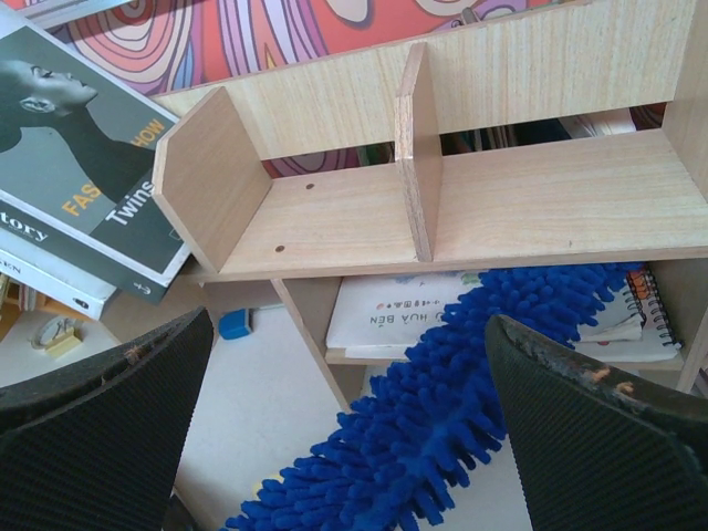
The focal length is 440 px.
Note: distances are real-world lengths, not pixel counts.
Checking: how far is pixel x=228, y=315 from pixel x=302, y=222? They're about 343 millimetres apart.
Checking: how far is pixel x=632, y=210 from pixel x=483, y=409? They're about 181 millimetres apart.
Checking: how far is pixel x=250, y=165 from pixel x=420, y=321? They're about 229 millimetres apart.
